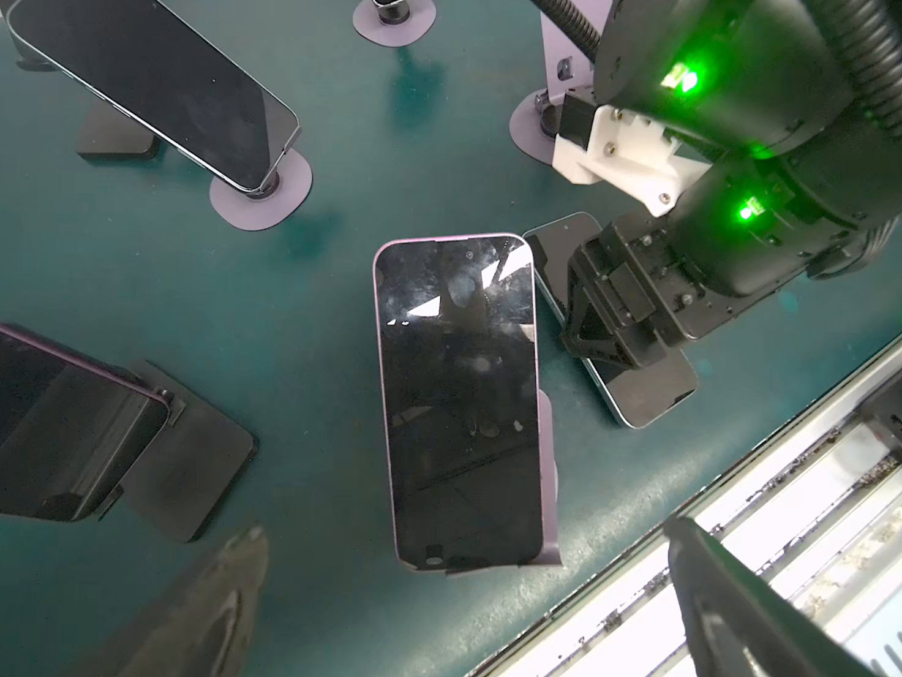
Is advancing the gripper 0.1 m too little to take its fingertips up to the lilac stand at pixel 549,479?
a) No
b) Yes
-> a)
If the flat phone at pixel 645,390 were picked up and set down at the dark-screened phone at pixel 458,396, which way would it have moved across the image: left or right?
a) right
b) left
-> b)
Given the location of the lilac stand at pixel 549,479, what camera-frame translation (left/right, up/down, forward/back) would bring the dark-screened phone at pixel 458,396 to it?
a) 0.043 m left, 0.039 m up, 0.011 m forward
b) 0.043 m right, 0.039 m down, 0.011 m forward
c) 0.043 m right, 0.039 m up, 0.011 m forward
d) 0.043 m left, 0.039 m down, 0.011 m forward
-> b)
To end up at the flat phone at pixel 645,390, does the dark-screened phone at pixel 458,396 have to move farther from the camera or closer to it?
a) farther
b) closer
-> a)
